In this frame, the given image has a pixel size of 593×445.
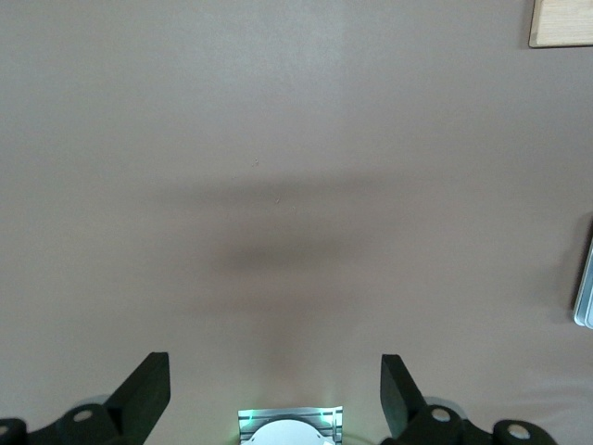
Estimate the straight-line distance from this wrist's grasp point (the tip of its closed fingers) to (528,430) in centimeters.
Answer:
10.0

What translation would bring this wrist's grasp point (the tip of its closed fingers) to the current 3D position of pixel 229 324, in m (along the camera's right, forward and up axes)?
(-0.107, 0.435, -0.101)

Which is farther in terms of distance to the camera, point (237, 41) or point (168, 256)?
point (168, 256)

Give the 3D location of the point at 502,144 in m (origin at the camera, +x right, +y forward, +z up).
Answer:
(0.293, 0.514, 0.119)

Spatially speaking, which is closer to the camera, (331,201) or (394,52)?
(394,52)

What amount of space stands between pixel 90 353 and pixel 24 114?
39.1 centimetres

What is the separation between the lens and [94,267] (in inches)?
21.89

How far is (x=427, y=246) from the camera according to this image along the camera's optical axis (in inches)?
22.22

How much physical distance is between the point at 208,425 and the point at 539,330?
0.630 meters

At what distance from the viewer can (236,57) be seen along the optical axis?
1.519ft

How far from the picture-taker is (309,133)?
0.500 metres

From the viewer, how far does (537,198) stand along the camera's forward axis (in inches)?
21.44

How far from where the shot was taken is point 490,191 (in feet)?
1.764

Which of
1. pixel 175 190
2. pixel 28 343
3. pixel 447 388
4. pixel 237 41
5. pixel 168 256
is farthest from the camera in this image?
pixel 447 388

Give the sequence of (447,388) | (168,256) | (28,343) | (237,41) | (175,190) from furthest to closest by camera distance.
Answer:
1. (447,388)
2. (28,343)
3. (168,256)
4. (175,190)
5. (237,41)

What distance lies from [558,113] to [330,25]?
1.127 ft

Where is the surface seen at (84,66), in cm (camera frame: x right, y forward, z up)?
(-27.7, 46.0, 20.7)

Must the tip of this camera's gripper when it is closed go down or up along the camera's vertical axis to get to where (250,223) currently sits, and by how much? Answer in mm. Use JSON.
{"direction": "up", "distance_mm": 66}

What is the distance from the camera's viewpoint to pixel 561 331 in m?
0.630

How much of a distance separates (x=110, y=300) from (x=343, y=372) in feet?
1.359

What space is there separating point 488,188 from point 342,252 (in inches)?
9.43

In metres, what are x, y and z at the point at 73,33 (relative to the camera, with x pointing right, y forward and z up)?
(-0.283, 0.447, 0.242)

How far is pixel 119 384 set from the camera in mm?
634

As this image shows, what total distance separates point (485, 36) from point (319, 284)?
417 mm

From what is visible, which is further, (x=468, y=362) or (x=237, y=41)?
(x=468, y=362)

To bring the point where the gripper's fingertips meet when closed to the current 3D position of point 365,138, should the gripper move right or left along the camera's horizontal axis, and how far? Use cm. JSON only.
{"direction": "right", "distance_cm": 10.3}

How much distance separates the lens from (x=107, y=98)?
0.474m
